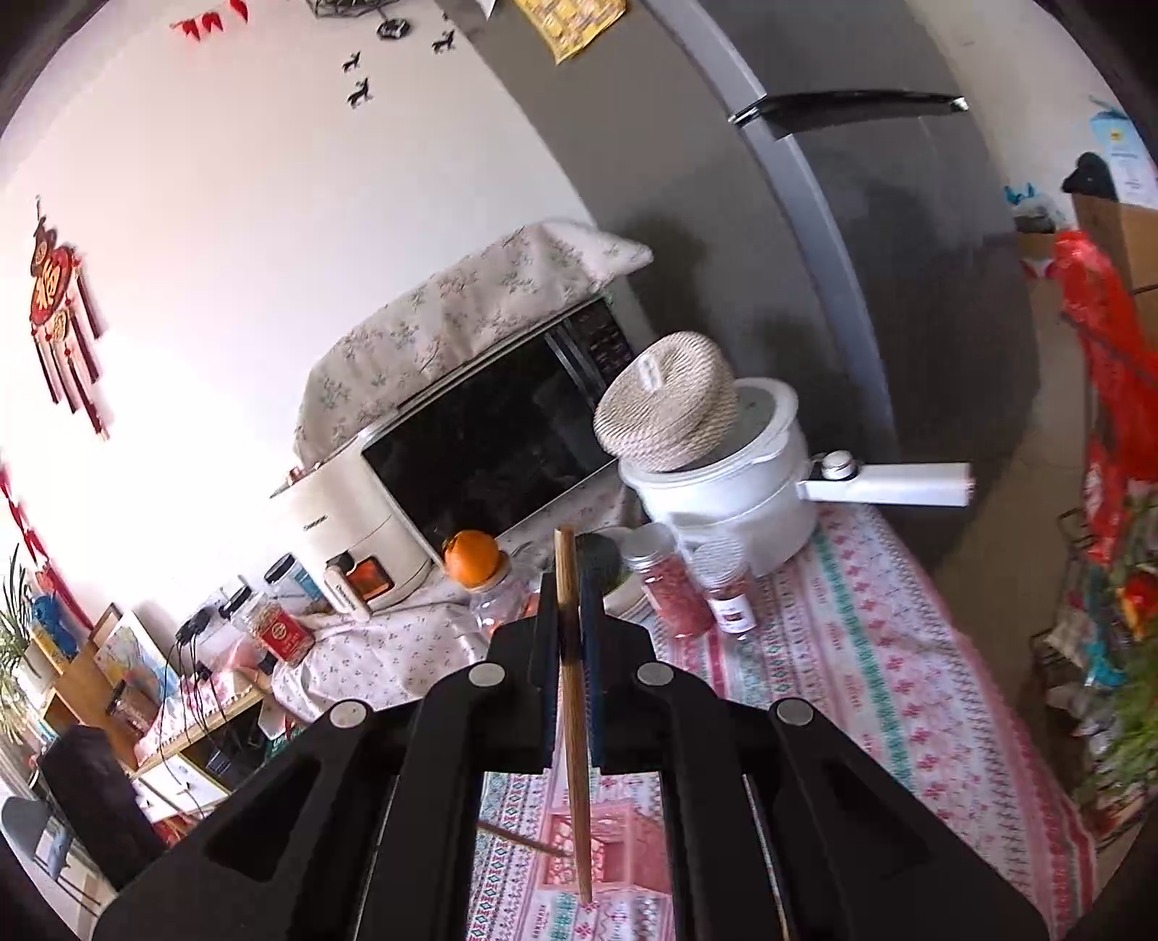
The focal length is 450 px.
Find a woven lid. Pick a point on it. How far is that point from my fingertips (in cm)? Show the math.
Where the fingertips would meet: at (575, 601), depth ~ 12.9 cm
Woven lid: at (669, 406), depth ~ 44.9 cm
Forward = object depth - fingertip depth = 44.9 - 12.9 = 32.0 cm
Right of the fingertips ~ 10.0 cm
Down from the fingertips ~ -11.0 cm
Straight-line distance = sqrt(forward**2 + right**2 + down**2) = sqrt(32.0**2 + 10.0**2 + (-11.0)**2) = 35.3 cm
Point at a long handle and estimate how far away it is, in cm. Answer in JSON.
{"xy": [569, 570], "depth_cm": 12.3}
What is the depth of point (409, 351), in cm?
58.6
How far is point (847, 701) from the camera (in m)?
0.324
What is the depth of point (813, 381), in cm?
59.0
